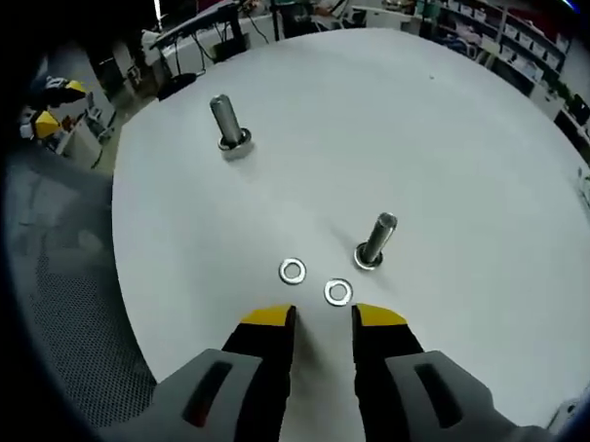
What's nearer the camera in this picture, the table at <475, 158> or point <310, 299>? point <310, 299>
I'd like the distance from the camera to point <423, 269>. approximately 0.127 m
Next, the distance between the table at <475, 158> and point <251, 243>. approximately 0.263 m
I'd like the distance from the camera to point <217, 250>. approximately 0.157 m
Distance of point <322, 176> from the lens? approximately 0.176 m
